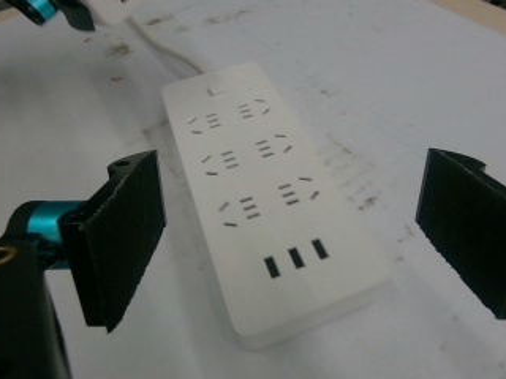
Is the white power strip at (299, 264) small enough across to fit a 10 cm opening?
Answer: Yes
